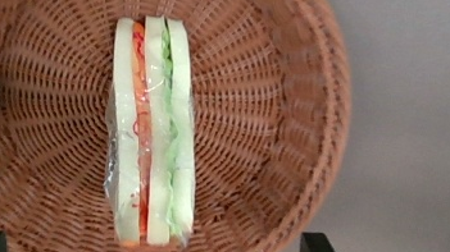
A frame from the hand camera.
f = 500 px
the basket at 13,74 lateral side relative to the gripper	Left
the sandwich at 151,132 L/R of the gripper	Left
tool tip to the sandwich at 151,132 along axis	139 millimeters
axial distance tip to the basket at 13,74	218 millimeters
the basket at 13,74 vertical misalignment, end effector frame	Up by 21 millimeters
